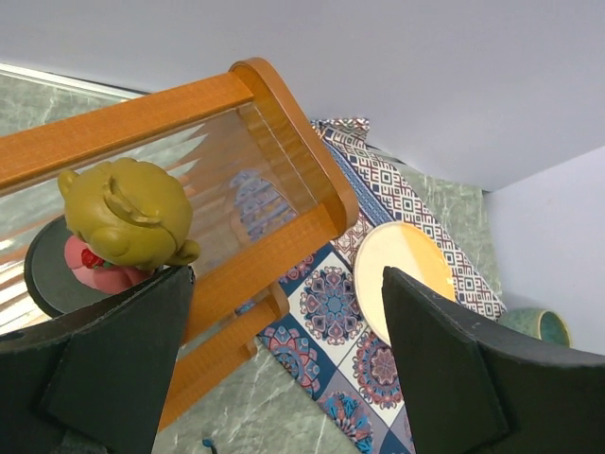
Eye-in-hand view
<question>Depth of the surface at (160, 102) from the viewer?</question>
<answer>around 171 millimeters</answer>
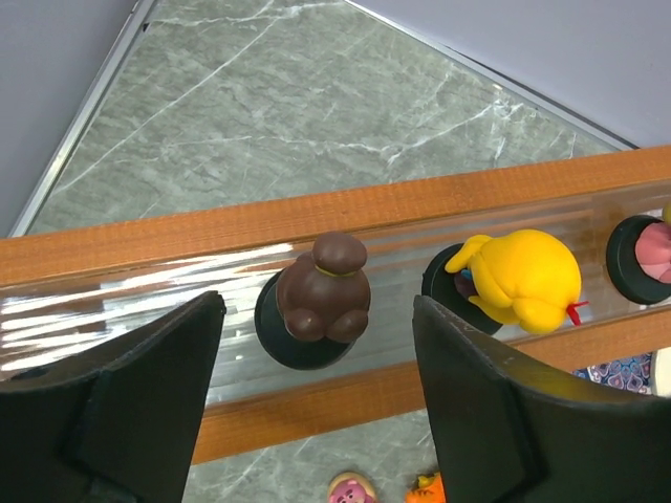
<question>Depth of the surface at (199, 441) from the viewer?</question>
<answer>around 168 millimeters</answer>
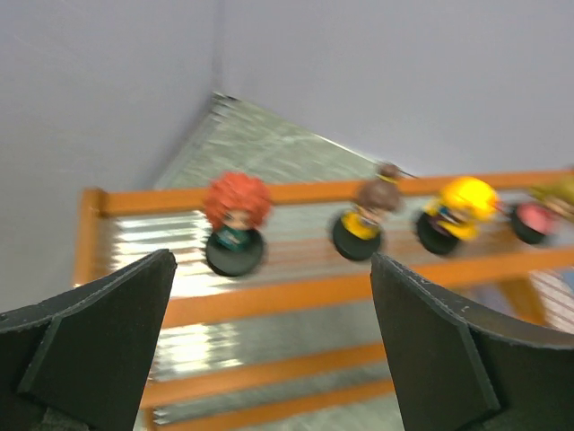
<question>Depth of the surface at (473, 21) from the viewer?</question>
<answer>around 467 millimeters</answer>
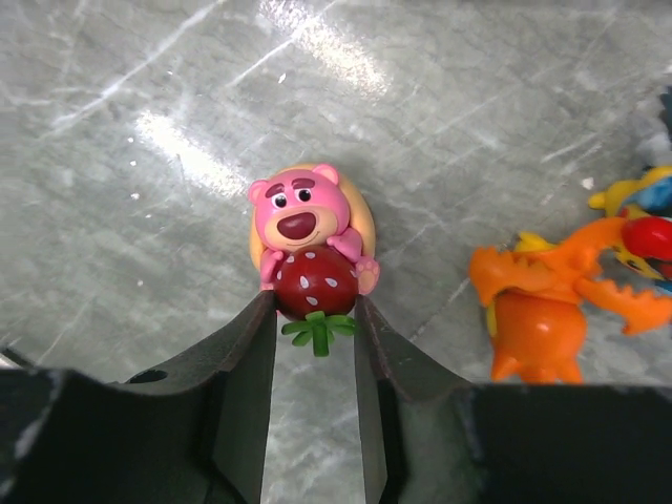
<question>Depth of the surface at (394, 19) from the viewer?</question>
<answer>around 170 millimeters</answer>
